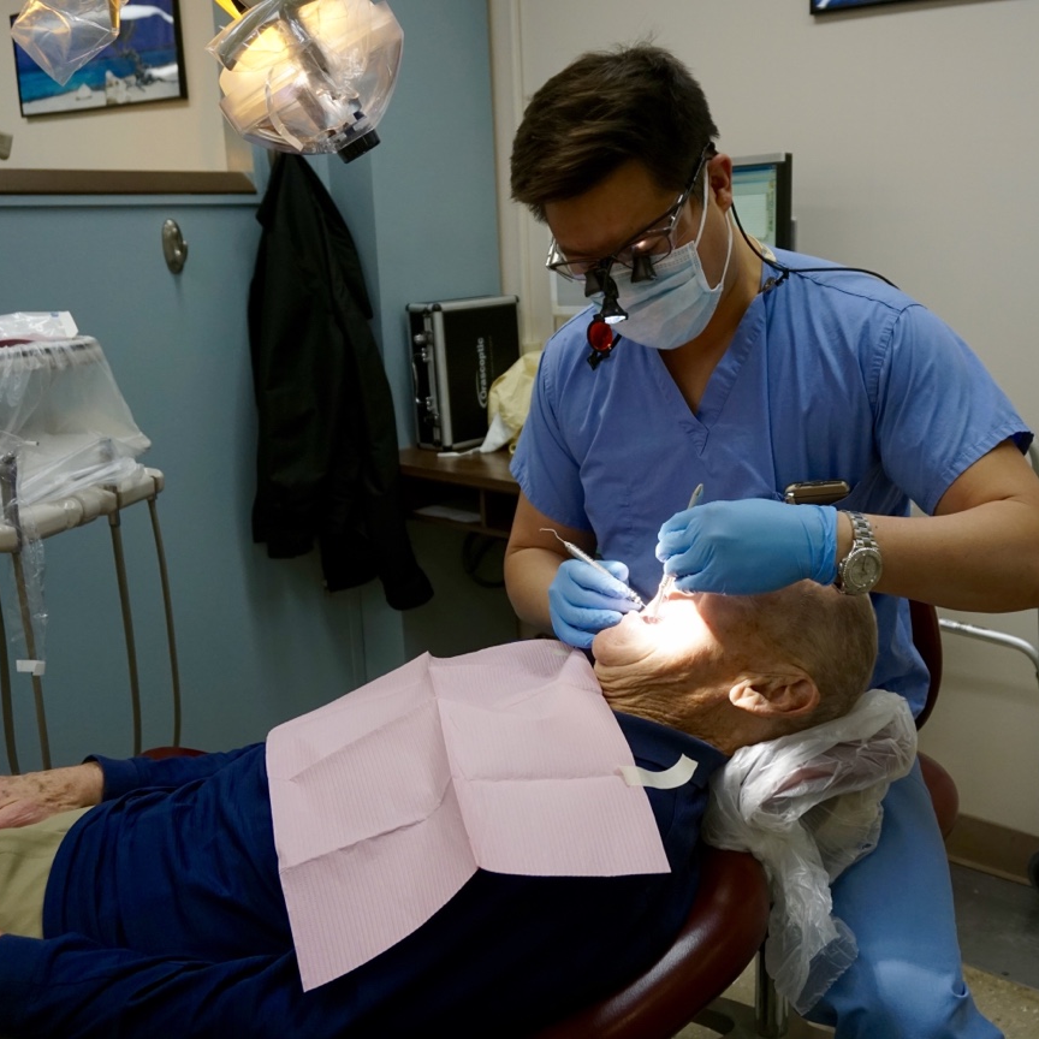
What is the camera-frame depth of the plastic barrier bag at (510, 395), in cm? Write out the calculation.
Edge pixels: (535, 351), (513, 453)
True size across the view ≈ 24.4 cm
Size in pixels = sqrt((535 - 513)^2 + (453 - 351)^2) = 104 px
Focal length ≈ 1100 px
Distance = focal length * true size / size in pixels = 1100 * 24.4 / 104 = 258.1 cm
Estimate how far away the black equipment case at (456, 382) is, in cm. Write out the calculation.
Edge pixels: (464, 299), (464, 449)
True size across the view ≈ 34.9 cm
Size in pixels = 449 - 299 = 150 px
Distance = focal length * true size / size in pixels = 1100 * 34.9 / 150 = 255.9 cm
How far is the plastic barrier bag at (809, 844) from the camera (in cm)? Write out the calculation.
Edge pixels: (894, 692), (799, 1012)
True size across the view ≈ 36.0 cm
Size in pixels = sqrt((894 - 799)^2 + (1012 - 692)^2) = 334 px
Distance = focal length * true size / size in pixels = 1100 * 36.0 / 334 = 118.6 cm
